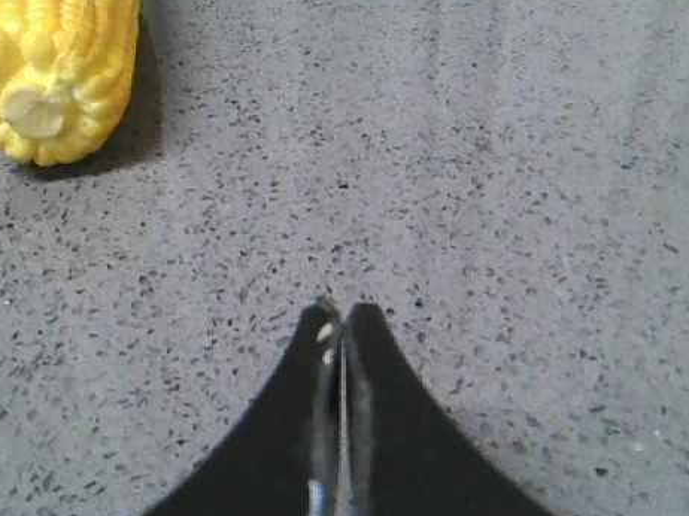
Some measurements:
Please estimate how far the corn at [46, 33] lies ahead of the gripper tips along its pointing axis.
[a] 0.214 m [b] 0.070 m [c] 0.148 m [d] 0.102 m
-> d
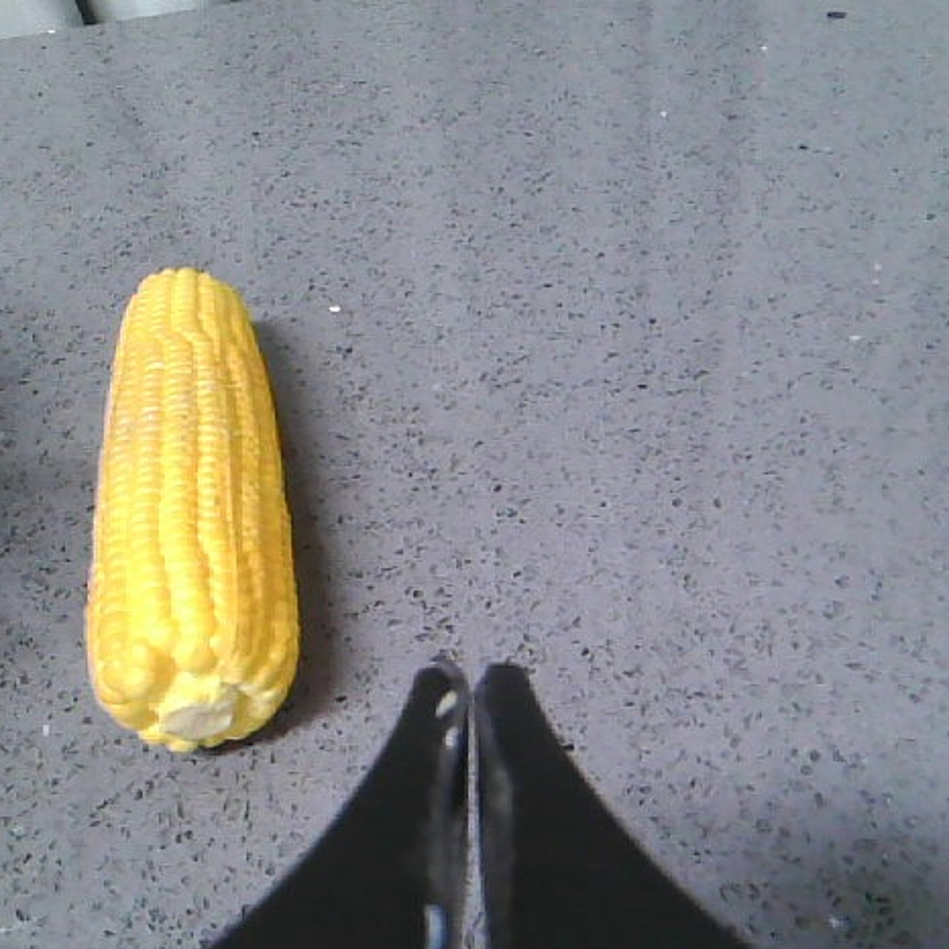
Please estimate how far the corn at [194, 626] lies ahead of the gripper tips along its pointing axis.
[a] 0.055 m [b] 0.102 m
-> b
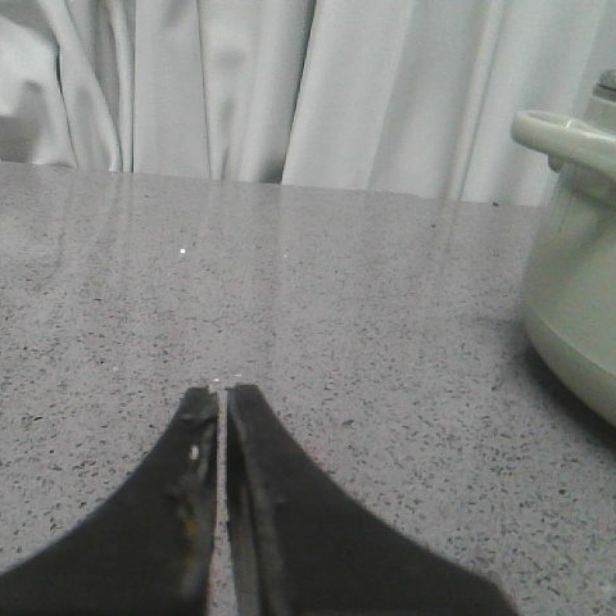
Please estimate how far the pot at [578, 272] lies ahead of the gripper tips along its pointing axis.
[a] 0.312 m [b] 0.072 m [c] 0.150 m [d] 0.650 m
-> c
